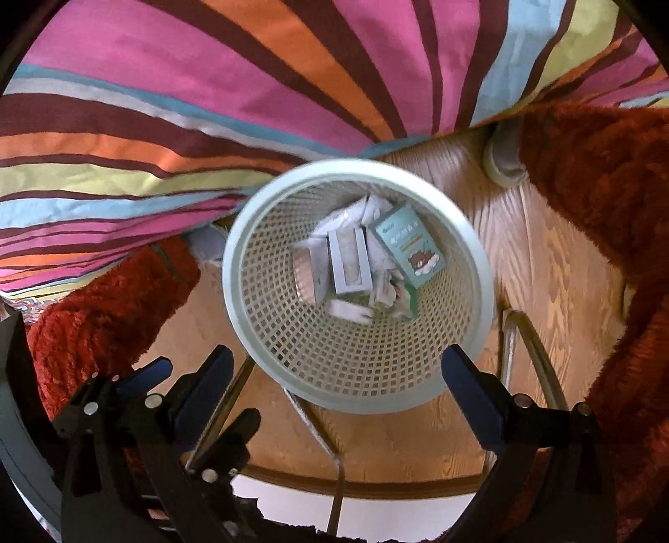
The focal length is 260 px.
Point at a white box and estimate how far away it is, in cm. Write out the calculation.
Pixel: (356, 249)
Endpoints: (345, 229), (354, 292)
Size in the image = √((354 − 345)² + (292 − 229)²) = 64 px
Real size ≈ 8.3 cm
Distance from the camera = focal length × real size ÷ size in the image = 260 × 8.3 ÷ 64 = 33.7 cm
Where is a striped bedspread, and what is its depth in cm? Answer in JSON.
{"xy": [145, 117], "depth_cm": 7.0}
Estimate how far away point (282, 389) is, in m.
0.59
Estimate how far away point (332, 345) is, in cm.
33.1
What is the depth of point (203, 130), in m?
0.10
